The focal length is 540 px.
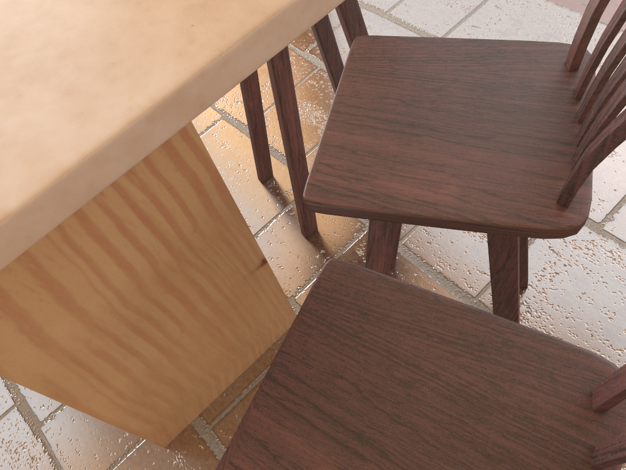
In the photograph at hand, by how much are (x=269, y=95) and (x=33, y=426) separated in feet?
4.80

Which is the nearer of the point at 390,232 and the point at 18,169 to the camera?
the point at 18,169

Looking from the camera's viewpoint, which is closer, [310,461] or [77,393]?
[310,461]

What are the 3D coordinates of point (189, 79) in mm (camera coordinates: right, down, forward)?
(-103, -130, 453)

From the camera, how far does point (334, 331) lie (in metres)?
0.74

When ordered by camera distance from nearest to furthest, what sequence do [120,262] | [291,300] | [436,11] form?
[120,262] → [291,300] → [436,11]

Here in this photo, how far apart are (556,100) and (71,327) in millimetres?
946

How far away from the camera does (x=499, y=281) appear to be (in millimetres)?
1059

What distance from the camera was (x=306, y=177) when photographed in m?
1.64

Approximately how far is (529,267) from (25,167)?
1.51 meters

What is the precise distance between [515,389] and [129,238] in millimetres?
698

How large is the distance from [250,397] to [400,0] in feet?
5.90

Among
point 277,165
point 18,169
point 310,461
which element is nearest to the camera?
point 18,169

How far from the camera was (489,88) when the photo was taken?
913mm

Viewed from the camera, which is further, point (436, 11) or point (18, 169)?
point (436, 11)

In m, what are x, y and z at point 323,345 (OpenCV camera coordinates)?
(0.01, 0.15, 0.73)

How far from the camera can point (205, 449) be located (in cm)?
154

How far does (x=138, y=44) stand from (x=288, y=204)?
4.75 ft

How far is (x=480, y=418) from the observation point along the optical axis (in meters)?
0.65

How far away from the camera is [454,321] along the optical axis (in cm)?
72

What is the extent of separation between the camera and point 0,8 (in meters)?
0.56

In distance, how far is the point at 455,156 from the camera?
0.85 m

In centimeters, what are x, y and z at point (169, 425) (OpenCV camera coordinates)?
(-40, 53, 151)
